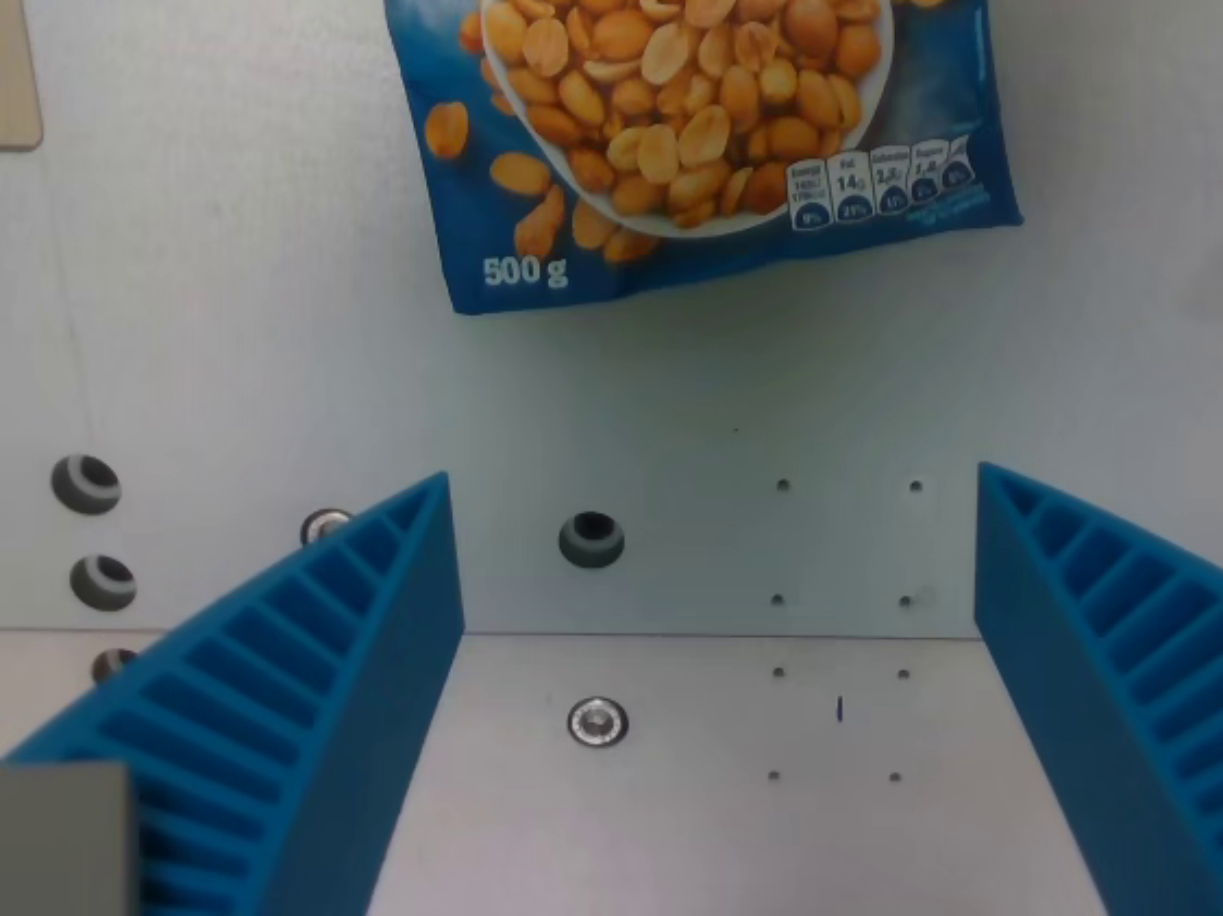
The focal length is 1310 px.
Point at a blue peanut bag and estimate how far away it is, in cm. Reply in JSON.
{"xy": [684, 57], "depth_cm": 29.0}
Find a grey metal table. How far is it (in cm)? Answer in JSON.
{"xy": [1132, 340], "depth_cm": 34.4}
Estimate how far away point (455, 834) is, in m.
0.41
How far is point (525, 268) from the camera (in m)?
0.31
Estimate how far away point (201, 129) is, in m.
0.32
